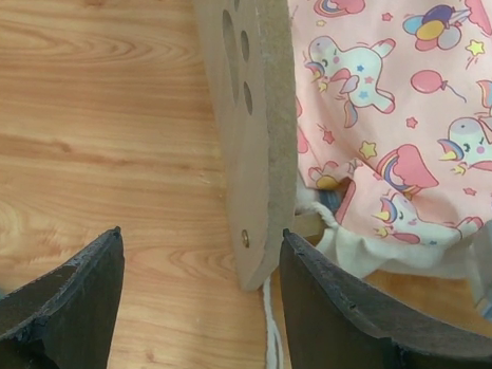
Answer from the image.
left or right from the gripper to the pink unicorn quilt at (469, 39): Right.
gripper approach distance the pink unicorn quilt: 14.6 cm.
